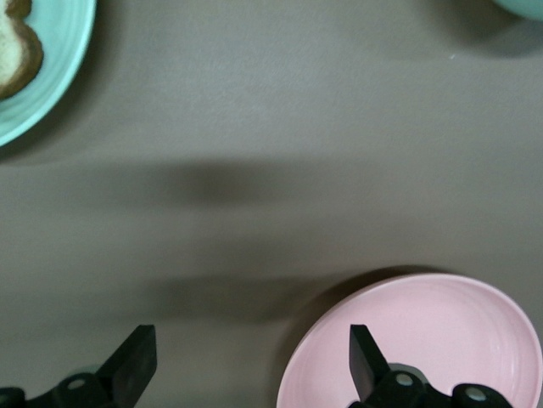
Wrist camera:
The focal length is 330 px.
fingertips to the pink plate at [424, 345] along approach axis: 8 cm
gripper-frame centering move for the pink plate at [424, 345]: 13 cm to the right, then 5 cm down
